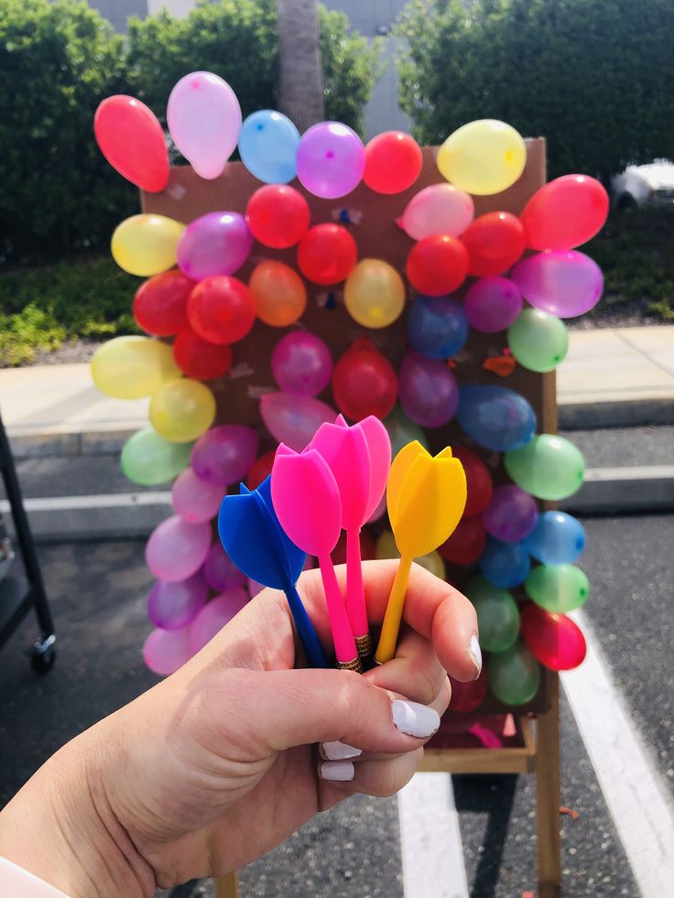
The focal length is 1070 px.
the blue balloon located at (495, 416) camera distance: 1.57 metres
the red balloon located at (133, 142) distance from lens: 1.56 metres
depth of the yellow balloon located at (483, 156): 1.50 metres
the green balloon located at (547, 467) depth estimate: 1.61 metres
